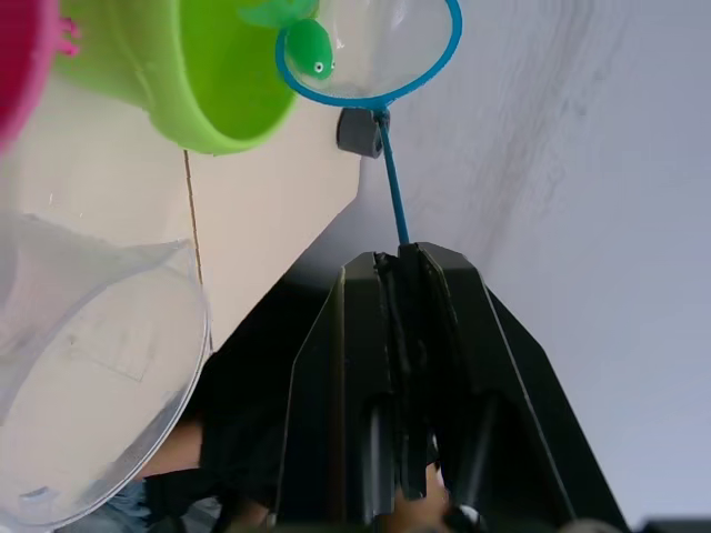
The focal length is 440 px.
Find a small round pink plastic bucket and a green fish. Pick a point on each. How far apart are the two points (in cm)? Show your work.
Small round pink plastic bucket: at (33, 28), depth ~ 10.1 cm
Green fish: at (309, 50), depth ~ 16.6 cm
Difference across the image ~ 6.4 cm
Depth difference = 16.6 - 10.1 = 6.5 cm
Straight-line distance = sqrt(difference across the image**2 + depth difference**2) = sqrt(6.4**2 + 6.5**2) = 9.1 cm
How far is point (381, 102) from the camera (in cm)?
16.7
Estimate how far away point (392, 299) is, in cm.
7.7
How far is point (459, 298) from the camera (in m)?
0.07
